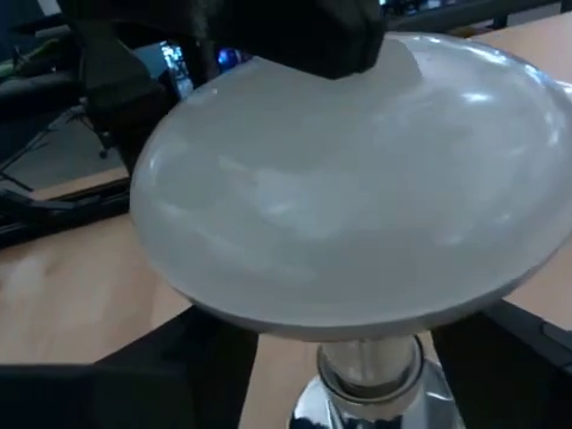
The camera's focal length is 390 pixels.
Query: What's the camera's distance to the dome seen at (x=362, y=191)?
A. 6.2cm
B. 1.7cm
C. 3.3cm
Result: A
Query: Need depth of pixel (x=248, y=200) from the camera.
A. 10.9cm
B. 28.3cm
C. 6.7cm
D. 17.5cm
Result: C
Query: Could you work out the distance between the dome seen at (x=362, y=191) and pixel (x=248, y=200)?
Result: 2.0cm
